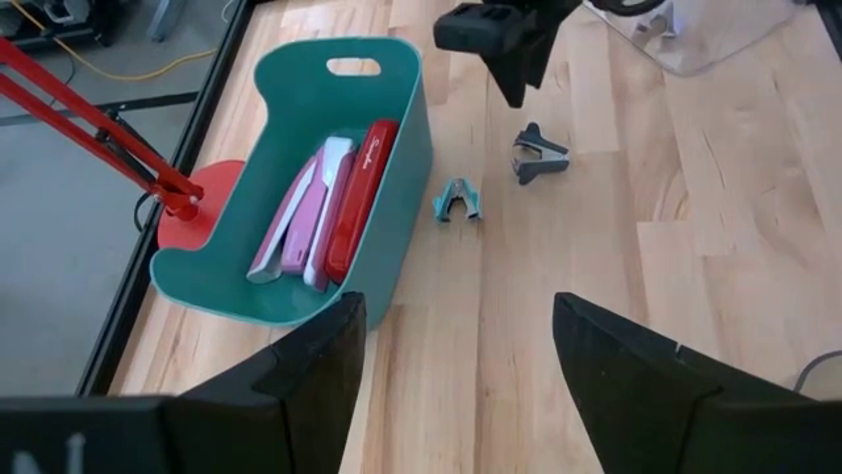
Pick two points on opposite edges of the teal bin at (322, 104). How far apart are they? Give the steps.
Actual span ~ 28.7 cm
Opposite edges: (258, 322), (348, 39)
Span in the image = sqrt((348 - 258)**2 + (322 - 39)**2) = 297 px
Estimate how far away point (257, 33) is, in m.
0.66
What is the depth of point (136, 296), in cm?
47.5
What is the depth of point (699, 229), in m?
0.36
